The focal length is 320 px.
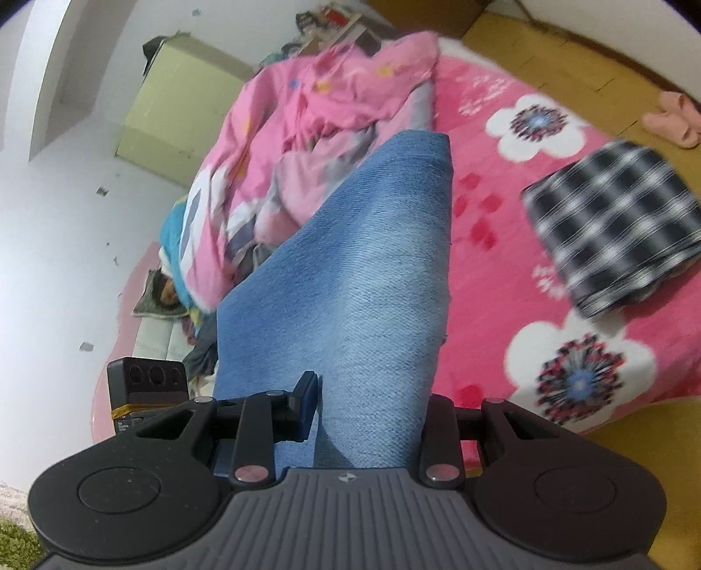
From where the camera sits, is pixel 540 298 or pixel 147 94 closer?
pixel 540 298

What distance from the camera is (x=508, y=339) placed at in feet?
1.622

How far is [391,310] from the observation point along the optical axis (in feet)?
0.307

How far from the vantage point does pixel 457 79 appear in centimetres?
80.3

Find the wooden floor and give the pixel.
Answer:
(548, 48)

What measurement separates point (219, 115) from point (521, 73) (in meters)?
1.894

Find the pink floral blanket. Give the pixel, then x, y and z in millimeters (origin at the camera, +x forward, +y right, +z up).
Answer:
(526, 281), at (497, 303, 33)

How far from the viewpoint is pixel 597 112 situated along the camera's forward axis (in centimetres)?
85.6

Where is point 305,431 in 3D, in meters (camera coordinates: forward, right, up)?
(0.092, -0.013, -0.039)

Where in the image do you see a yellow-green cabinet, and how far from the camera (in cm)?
[175, 123], 178.0 cm

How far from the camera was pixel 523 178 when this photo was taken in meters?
0.552

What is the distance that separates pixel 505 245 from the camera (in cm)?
55.1

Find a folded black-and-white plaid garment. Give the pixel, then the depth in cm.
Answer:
(614, 228), 31.5 cm

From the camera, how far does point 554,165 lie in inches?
19.79

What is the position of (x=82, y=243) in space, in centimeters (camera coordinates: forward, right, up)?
(145.1, -156.8, 33.9)

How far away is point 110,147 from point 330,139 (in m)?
2.031

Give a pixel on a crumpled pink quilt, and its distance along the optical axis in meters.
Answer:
(316,132), 0.992 meters

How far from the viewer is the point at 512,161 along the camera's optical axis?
583 mm

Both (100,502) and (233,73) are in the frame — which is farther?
(233,73)

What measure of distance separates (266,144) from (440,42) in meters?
0.777

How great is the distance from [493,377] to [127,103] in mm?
2922

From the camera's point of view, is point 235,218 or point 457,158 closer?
point 457,158
